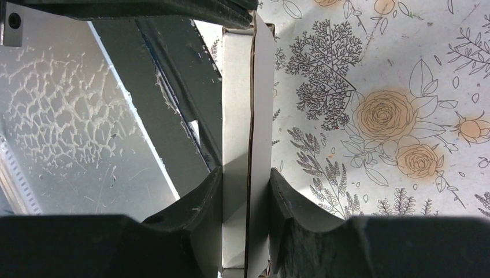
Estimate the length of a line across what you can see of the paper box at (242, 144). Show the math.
True size ≈ 2.5 cm
Edge pixels: (223, 144), (271, 144)
Size in the image = 271 - 223 = 48 px
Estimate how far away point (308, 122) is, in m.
0.215
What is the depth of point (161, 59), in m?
0.267
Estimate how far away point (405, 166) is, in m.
0.190
